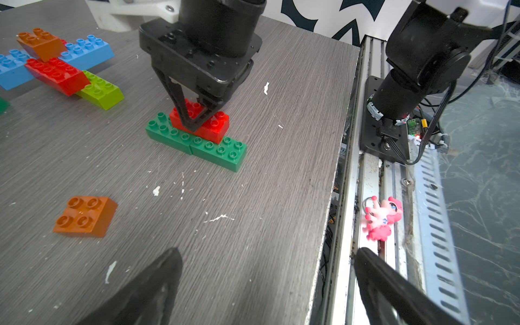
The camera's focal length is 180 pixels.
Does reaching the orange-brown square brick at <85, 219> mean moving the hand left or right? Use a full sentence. The orange-brown square brick at <85, 219> lies to the gripper's left.
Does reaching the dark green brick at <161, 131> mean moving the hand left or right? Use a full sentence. The dark green brick at <161, 131> lies to the gripper's left.
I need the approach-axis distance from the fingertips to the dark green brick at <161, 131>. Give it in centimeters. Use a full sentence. Along where the gripper points, the separation between its tips and the dark green brick at <161, 131> is 15.4 cm.
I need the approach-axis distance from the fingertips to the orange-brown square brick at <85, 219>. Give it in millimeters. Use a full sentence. Only counting the approach direction, the orange-brown square brick at <85, 219> is forward of the fingertip plane by 61 mm.
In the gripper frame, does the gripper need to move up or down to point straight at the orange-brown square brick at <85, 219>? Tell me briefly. It's down in the gripper's frame.
